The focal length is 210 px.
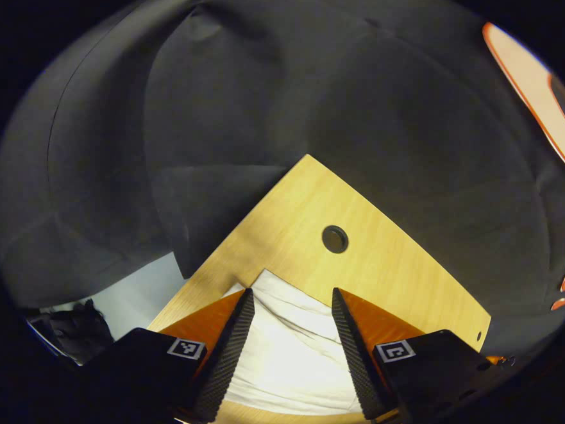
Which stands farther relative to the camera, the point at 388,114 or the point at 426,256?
the point at 426,256

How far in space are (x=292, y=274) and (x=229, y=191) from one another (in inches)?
10.80

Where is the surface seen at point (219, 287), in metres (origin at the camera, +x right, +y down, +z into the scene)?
(-0.082, 0.110, 0.241)

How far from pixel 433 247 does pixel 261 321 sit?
0.44 meters

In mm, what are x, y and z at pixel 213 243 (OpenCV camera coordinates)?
(-234, 120, 656)

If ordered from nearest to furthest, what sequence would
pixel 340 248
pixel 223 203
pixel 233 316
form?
pixel 233 316 → pixel 340 248 → pixel 223 203

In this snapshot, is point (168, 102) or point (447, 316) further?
point (447, 316)

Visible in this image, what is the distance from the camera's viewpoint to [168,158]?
33.5 centimetres

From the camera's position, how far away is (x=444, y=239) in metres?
0.36

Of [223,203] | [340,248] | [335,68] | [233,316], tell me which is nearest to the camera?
[233,316]

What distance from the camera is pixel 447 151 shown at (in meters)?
0.22

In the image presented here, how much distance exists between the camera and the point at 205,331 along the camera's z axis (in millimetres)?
84

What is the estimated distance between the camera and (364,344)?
0.235 feet

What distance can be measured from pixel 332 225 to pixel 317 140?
0.19 meters

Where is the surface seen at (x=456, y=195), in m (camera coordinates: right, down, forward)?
(0.305, -0.032, 0.265)

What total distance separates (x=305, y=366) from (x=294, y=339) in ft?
0.19

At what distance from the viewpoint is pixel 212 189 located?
44.4 centimetres

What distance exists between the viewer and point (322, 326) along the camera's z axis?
25.3cm

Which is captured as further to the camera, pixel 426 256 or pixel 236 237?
pixel 426 256

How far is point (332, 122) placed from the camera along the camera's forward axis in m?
0.31

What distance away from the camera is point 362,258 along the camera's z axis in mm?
345

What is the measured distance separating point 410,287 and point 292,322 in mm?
283

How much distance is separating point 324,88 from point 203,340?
1.124 ft
